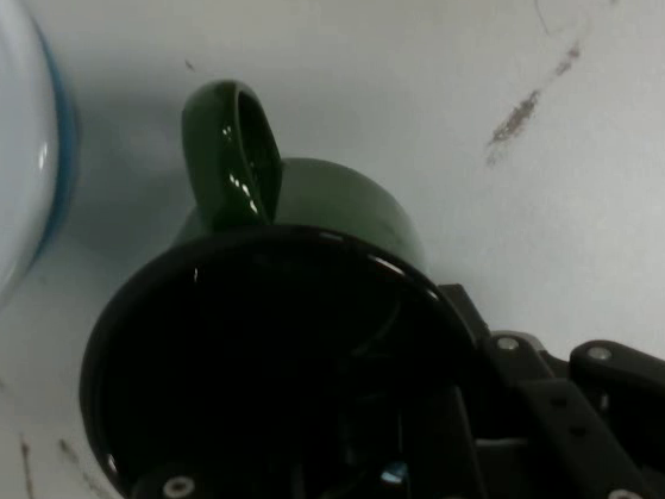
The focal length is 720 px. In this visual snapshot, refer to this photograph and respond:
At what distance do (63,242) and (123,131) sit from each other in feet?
0.147

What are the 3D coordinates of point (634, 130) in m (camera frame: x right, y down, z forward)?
(0.100, -0.040, 0.242)

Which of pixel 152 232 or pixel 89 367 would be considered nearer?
pixel 89 367

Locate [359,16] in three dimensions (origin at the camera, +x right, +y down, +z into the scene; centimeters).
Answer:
(0.9, -7.8, 24.1)

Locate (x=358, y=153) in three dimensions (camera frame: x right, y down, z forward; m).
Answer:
(0.009, -0.033, 0.246)

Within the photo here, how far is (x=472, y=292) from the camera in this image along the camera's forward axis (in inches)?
9.86

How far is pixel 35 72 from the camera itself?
178mm

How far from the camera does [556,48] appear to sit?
240 millimetres

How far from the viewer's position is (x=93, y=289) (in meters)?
0.255

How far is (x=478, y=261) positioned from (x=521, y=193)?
0.089 ft

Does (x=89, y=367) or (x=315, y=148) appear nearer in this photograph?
(x=89, y=367)

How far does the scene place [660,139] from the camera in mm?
242

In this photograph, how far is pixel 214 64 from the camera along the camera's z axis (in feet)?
0.803

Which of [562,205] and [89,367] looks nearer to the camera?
[89,367]

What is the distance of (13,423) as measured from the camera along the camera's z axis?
0.262 meters

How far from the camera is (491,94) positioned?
243 millimetres

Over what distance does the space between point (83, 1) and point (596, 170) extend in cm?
18.2

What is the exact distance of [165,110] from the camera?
0.247 meters

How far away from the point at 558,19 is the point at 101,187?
0.539 feet

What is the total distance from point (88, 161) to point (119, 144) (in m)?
0.012
